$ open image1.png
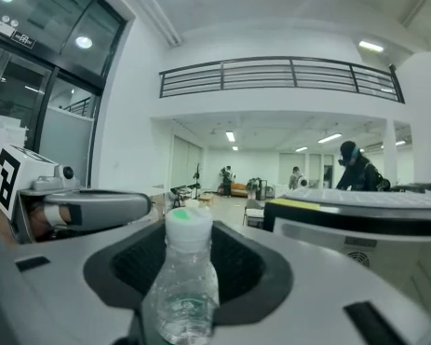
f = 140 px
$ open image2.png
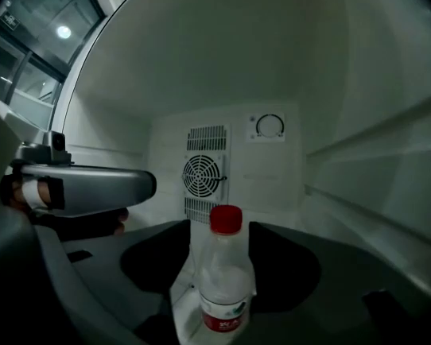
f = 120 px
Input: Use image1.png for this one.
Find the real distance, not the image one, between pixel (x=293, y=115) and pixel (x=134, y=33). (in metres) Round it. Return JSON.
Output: {"estimate_m": 3.9}
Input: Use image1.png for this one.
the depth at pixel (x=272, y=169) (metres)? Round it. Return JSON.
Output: {"estimate_m": 7.2}
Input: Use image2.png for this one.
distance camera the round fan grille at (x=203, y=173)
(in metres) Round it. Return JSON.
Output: {"estimate_m": 0.2}
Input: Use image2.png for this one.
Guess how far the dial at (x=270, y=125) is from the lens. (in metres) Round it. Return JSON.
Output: {"estimate_m": 0.2}
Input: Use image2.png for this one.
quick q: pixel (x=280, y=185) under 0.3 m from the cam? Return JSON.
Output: {"estimate": true}
